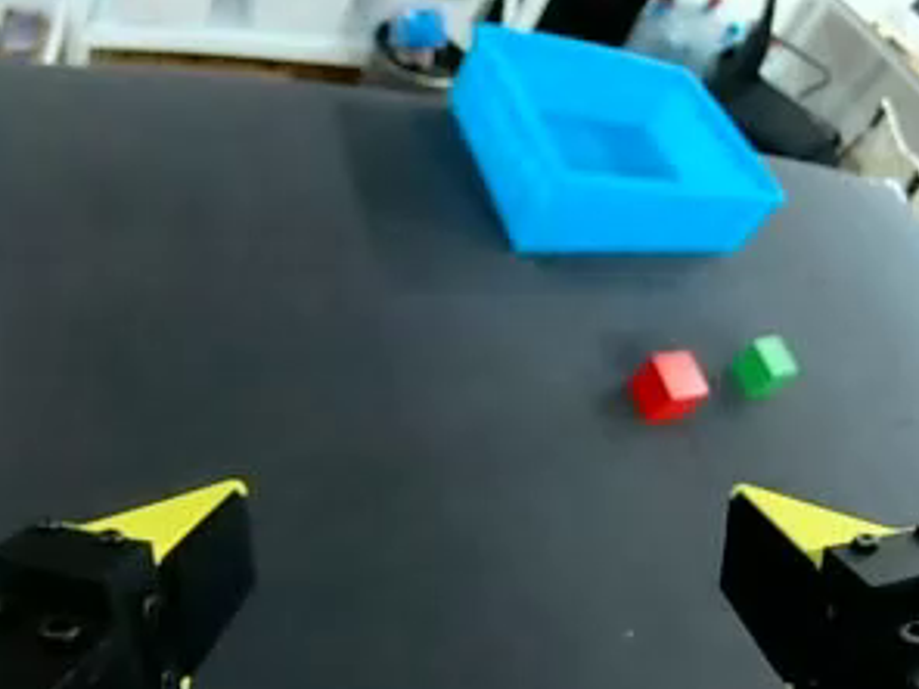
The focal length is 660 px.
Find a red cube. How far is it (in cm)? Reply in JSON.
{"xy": [669, 386], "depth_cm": 36.0}
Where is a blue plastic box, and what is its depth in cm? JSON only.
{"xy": [606, 153], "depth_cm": 55.0}
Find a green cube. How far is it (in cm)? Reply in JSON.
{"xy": [765, 364], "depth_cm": 41.1}
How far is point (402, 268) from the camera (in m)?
0.38
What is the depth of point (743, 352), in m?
0.43
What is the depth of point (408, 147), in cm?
45.4
